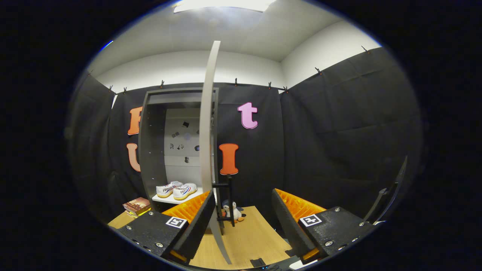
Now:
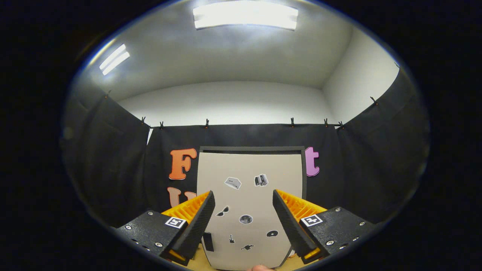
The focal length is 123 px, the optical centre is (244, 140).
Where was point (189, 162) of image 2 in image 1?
hidden
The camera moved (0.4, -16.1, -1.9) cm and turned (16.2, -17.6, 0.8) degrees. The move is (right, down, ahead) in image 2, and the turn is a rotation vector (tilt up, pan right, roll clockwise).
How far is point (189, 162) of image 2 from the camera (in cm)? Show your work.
Match in image 1: hidden, so can't triangulate
Estimated depth ≈ 99.7 cm
